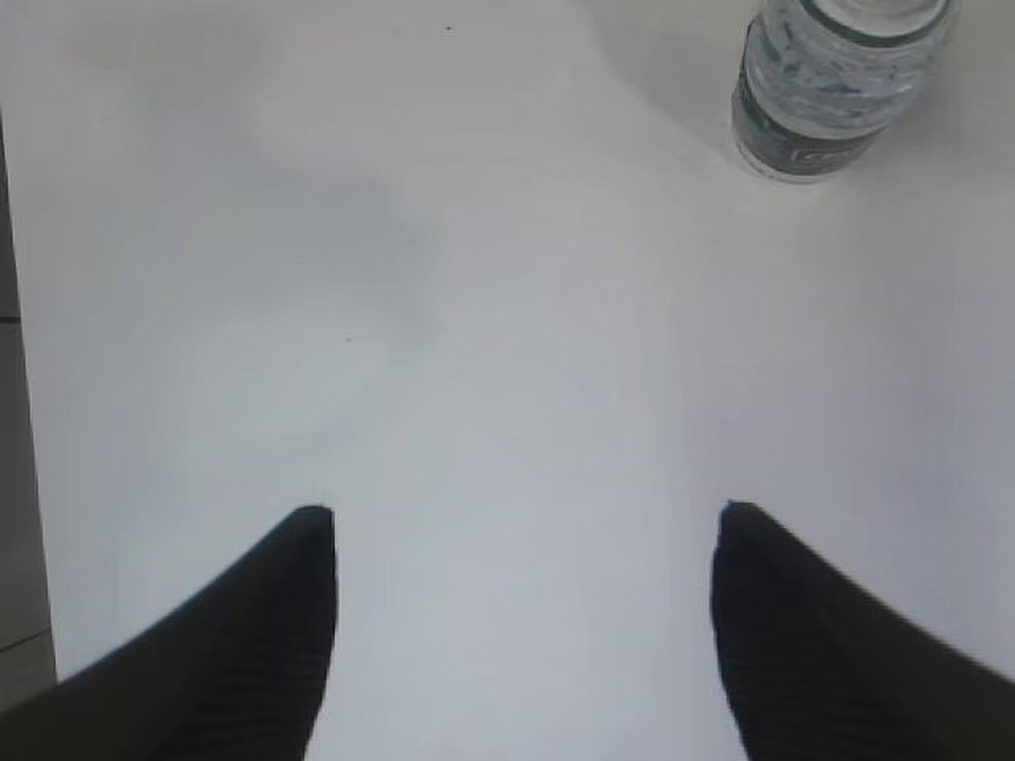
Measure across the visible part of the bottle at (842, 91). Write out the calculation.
True span ≈ 6.5 cm
Opposite edges: (736, 91), (920, 91)
Span in the image = 920 − 736 = 184 px
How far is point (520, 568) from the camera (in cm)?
37.7
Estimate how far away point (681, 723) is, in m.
0.361
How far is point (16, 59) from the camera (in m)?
0.441
